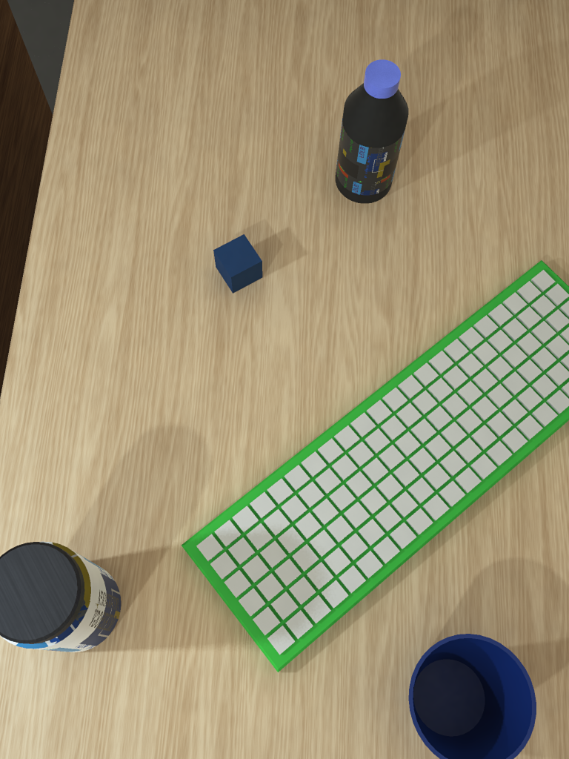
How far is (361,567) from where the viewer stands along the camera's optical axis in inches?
25.92

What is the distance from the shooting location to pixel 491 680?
62.1 centimetres

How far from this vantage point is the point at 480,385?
0.71 meters

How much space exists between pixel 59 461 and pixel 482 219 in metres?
0.47

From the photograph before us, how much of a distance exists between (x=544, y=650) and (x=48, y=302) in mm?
542

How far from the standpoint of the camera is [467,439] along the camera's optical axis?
27.46 inches

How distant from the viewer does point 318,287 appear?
30.16 inches

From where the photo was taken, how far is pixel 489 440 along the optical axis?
0.70m

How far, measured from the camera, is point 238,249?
741mm

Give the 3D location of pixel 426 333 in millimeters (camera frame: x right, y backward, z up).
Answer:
(135, -751, 44)

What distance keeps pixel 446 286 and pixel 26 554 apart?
0.46m

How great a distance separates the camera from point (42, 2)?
1.86 m

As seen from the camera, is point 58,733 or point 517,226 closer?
point 58,733

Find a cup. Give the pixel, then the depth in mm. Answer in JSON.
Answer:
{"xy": [472, 700], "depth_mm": 636}

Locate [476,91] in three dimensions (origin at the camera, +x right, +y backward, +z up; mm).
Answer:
(207, -849, 309)

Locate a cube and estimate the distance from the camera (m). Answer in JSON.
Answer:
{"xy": [238, 263], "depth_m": 0.736}

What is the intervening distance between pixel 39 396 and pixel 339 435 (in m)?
0.28

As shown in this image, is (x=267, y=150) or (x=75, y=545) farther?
(x=267, y=150)
